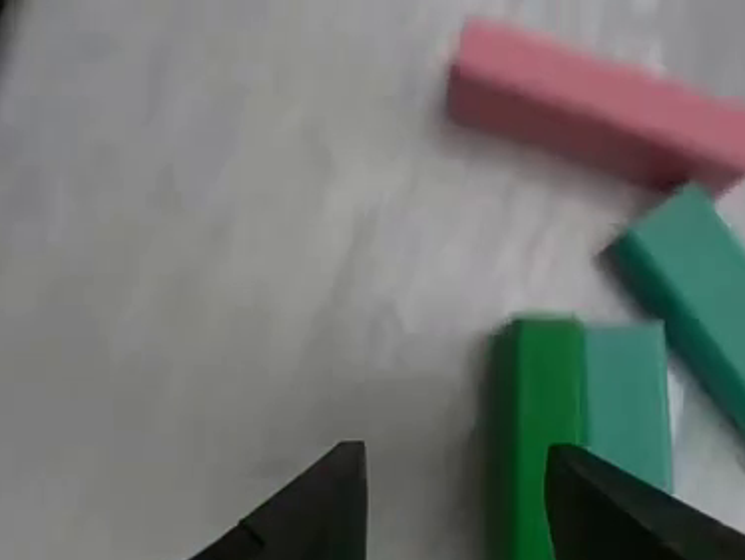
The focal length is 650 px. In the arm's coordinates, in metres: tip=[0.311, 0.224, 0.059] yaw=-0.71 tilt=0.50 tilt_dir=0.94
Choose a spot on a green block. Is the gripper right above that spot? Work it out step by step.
Green block: at (740, 337)
Going straight down, the gripper lands at: (446, 466)
Gap right in the image ≈ 0.069 m
Gap up in the image ≈ 0.030 m
Image right, in the arm's axes = (cos(yaw), sin(yaw)) = (cos(-0.71), sin(-0.71)) = (0.758, -0.652)
Image up, in the arm's axes = (-sin(yaw), cos(yaw)) = (0.652, 0.758)
Move = gap right × image right + gap up × image up = 0.069 × (0.758, -0.652) + 0.030 × (0.652, 0.758) = (0.072, -0.022) m
Target = tip + move = (0.311, 0.224) + (0.072, -0.022) = (0.383, 0.202) m
Length of the move = √(0.072² + (-0.022)²) = 0.075 m
Lined up (within 0.02 m)? 0.075 ≥ 0.02, so no
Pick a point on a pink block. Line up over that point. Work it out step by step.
Pink block: at (566, 100)
Going straight down, the gripper lands at: (446, 466)
Gap right in the image ≈ 0.027 m
Gap up in the image ≈ 0.084 m
Image right, in the arm's axes = (cos(yaw), sin(yaw)) = (cos(-0.71), sin(-0.71)) = (0.758, -0.652)
Image up, in the arm's axes = (-sin(yaw), cos(yaw)) = (0.652, 0.758)
Move = gap right × image right + gap up × image up = 0.027 × (0.758, -0.652) + 0.084 × (0.652, 0.758) = (0.075, 0.046) m
Target = tip + move = (0.311, 0.224) + (0.075, 0.046) = (0.386, 0.270) m
Length of the move = √(0.075² + 0.046²) = 0.088 m
Lined up before moving (within 0.02 m)? 0.088 ≥ 0.02, so no
